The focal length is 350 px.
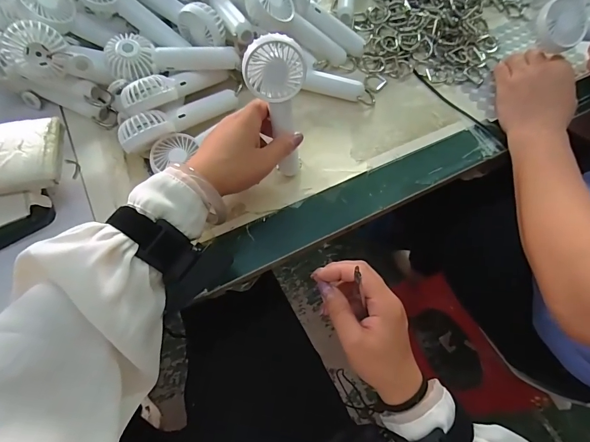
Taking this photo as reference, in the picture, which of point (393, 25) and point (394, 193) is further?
point (393, 25)

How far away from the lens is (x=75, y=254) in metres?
0.241

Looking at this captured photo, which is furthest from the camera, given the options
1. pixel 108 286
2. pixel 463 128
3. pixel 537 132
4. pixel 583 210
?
pixel 463 128

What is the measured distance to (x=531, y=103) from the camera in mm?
420

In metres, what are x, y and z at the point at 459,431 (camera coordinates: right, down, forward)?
(0.141, 0.180, 0.302)

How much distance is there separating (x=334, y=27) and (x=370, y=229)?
0.740m

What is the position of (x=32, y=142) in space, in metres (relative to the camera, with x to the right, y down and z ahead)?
(-0.271, -0.081, 0.365)

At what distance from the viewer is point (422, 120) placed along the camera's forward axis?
45.6cm

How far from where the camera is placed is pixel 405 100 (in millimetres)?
470

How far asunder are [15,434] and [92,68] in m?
0.356

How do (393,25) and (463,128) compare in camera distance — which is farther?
(393,25)

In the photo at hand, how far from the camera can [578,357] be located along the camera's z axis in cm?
42.6

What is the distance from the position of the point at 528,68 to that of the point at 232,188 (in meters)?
0.393

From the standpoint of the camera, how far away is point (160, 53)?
1.325 feet

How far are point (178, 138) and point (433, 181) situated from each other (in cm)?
30.1

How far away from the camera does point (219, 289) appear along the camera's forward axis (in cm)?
36.8

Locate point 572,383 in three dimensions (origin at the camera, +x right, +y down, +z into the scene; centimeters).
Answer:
(35.9, 21.1, 45.8)

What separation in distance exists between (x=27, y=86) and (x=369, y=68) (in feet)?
1.420

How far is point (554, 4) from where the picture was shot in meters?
0.402

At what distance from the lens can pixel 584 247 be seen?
30.8 centimetres

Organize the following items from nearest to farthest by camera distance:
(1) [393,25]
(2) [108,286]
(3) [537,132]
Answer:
(2) [108,286] < (3) [537,132] < (1) [393,25]

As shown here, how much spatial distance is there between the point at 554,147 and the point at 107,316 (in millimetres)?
464

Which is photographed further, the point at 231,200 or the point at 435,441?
the point at 231,200
